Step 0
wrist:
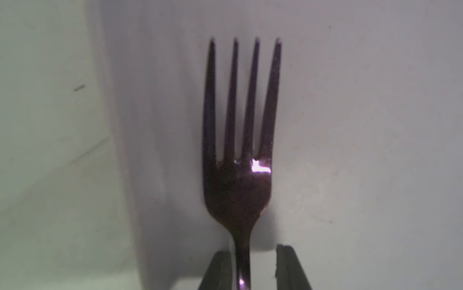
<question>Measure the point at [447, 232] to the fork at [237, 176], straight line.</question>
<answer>about 11cm</answer>
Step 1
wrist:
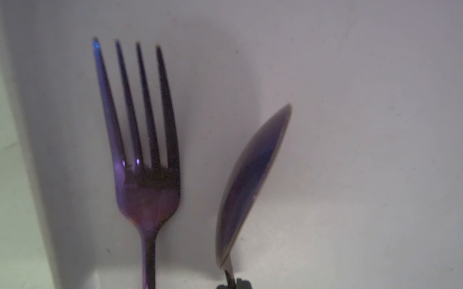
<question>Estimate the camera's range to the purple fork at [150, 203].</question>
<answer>about 8cm</answer>
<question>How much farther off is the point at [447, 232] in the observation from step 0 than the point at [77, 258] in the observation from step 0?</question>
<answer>about 4cm</answer>
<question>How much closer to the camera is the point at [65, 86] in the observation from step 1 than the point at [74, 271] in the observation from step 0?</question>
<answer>2cm</answer>
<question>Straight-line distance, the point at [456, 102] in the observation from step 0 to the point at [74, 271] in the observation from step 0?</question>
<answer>about 15cm</answer>
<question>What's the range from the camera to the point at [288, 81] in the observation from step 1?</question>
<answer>about 9cm</answer>
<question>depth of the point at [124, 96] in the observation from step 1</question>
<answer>about 8cm</answer>
